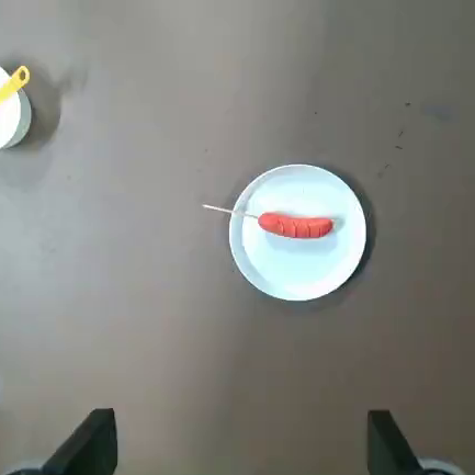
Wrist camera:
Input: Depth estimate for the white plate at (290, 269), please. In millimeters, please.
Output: 596 mm.
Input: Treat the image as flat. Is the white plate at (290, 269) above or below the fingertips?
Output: Above.
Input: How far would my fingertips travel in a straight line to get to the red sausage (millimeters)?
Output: 419 mm.
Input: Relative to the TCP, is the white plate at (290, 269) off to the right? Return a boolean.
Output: True
